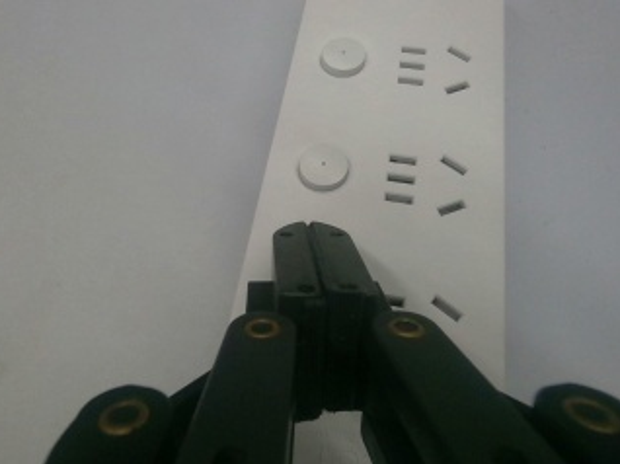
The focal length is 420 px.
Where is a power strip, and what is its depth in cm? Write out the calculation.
Location: (387, 164)
Edge pixels: (262, 193), (503, 193)
Apparent size = 503 - 262 = 241 px
True size ~ 7.0 cm
Distance from the camera = focal length * true size / apparent size = 420 * 7.0 / 241 = 12.2 cm
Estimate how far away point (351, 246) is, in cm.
9.0
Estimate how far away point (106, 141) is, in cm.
17.3
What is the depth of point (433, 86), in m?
0.14
